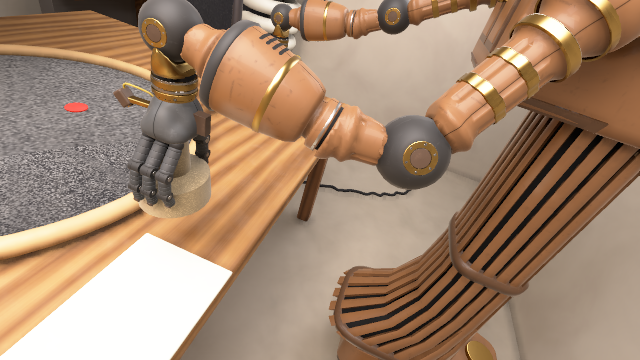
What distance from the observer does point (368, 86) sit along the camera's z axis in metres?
2.615

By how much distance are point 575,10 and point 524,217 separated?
46.7 cm

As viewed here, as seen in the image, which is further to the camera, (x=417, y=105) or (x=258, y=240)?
(x=417, y=105)

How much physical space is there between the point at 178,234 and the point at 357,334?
69.9 centimetres

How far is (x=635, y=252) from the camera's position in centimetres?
110.8

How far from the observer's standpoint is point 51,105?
2.949ft

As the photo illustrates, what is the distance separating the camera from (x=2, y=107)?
0.840 meters

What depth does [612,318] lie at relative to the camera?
1.095m

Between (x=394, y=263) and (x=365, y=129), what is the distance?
58.80 inches

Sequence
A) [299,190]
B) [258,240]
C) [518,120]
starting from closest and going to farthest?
[258,240] < [299,190] < [518,120]

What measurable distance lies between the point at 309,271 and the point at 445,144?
1295 millimetres

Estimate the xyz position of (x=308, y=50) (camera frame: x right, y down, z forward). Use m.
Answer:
(-0.096, -1.080, 2.619)

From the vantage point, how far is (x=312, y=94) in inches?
14.60

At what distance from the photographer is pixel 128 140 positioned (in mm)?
857

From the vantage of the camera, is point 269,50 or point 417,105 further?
point 417,105

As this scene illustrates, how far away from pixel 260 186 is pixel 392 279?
23.85 inches

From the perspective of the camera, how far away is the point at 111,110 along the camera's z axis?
951 mm

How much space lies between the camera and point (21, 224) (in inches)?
23.06

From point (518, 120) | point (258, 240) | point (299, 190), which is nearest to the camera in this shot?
point (258, 240)

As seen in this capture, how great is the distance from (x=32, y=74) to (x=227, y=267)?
969 millimetres

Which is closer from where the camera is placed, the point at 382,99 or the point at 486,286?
the point at 486,286

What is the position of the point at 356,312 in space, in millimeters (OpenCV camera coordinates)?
(126, 457, 1084)

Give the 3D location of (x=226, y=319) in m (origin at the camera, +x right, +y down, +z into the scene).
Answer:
(-0.379, 0.566, 1.273)
